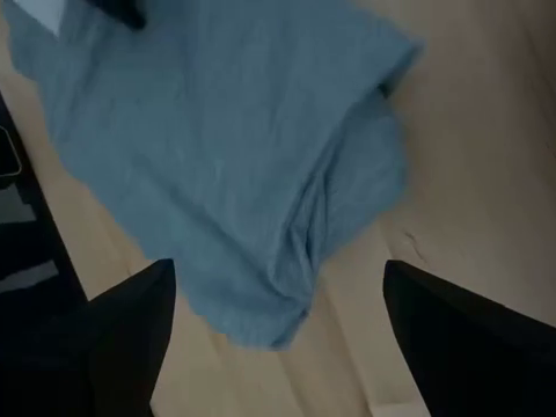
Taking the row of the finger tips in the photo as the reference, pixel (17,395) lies below it.
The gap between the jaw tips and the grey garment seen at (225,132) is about 132 millimeters.
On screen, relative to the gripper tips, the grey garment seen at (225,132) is higher.
